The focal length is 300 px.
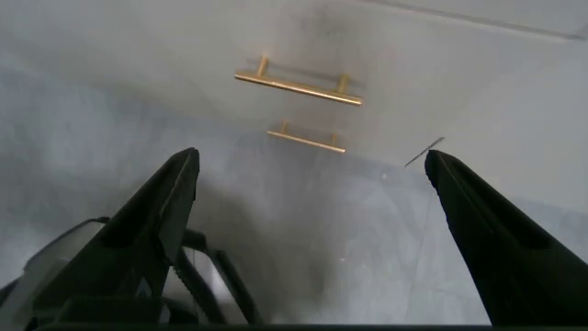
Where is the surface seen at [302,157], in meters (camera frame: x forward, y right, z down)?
(0.734, 0.022, -0.015)

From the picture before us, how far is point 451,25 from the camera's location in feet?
0.767

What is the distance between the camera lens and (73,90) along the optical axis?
2.711ft

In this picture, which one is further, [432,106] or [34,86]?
[34,86]

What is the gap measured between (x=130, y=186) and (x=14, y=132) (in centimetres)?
38.5

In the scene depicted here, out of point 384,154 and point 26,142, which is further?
point 26,142

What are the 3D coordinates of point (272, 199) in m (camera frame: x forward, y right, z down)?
(0.715, -0.050, 0.083)

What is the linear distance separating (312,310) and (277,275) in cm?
10.8

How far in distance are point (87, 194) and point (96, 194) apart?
25 mm

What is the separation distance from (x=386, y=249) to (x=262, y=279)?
0.290 metres

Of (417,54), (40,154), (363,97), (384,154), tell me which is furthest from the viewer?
(40,154)

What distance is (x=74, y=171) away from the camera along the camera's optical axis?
77.6 cm

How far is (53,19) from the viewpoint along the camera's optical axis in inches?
16.57

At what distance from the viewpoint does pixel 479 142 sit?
1.400 feet

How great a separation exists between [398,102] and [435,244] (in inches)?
16.95

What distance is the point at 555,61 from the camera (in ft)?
0.793

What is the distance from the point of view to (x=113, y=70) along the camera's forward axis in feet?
1.849

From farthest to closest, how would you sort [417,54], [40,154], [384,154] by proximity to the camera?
[40,154]
[384,154]
[417,54]

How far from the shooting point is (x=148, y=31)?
380mm

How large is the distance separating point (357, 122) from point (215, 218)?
425mm

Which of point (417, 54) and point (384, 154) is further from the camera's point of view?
point (384, 154)

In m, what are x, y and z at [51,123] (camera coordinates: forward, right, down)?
(0.812, -0.656, -0.109)

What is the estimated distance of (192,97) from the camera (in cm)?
58.3
